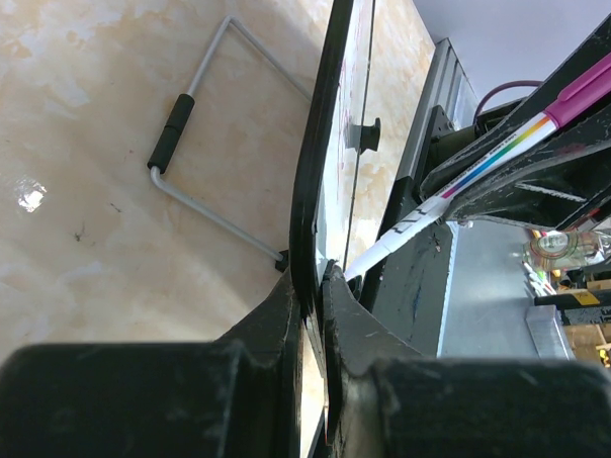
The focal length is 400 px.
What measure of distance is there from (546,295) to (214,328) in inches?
29.56

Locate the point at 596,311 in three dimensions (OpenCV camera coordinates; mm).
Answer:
(513, 146, 685)

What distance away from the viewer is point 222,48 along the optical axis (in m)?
0.28

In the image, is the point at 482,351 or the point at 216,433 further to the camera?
the point at 482,351

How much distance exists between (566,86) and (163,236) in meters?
0.21

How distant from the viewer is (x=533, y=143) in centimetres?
17.5

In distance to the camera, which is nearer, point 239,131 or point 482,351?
point 239,131

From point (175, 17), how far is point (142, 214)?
0.443 ft

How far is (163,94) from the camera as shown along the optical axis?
23.3 centimetres

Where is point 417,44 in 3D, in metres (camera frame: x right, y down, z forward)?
(0.169, -0.279, 0.590)

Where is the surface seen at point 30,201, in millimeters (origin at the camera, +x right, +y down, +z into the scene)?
(-119, -12, 170)

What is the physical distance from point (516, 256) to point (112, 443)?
837mm

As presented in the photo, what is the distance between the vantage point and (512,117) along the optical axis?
18.5cm

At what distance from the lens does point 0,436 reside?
0.099ft

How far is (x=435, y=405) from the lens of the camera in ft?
0.10

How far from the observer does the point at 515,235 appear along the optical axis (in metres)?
0.78

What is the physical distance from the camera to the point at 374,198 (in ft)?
1.30

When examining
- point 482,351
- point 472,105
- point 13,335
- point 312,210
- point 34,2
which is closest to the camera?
point 312,210

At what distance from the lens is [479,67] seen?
0.72 metres

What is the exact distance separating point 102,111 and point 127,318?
0.11 m

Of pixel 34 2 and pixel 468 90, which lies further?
pixel 468 90

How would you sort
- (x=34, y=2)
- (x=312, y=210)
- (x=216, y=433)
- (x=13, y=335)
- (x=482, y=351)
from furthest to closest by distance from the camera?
(x=482, y=351), (x=34, y=2), (x=13, y=335), (x=312, y=210), (x=216, y=433)
